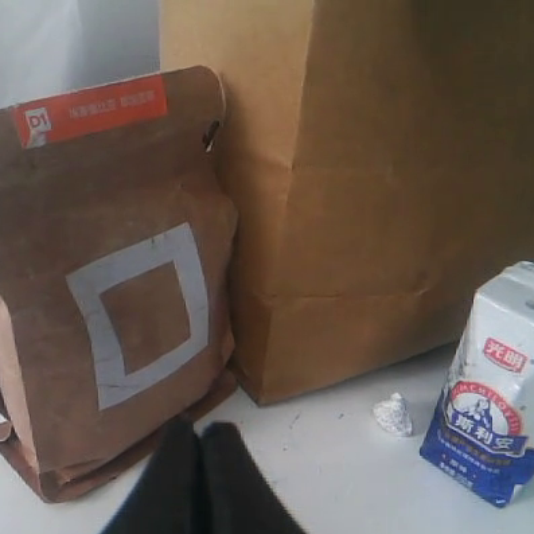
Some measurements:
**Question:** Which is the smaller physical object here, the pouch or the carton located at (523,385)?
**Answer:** the carton

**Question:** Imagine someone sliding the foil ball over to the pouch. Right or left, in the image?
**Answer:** left

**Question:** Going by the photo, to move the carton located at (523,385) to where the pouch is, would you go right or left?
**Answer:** left

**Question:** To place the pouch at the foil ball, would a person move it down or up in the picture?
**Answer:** down

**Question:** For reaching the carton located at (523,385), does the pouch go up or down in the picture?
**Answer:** down

